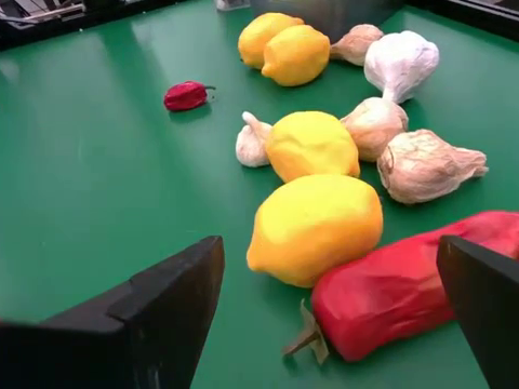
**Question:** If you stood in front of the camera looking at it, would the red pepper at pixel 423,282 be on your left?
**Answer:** yes

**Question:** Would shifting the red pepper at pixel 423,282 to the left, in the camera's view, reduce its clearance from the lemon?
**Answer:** yes

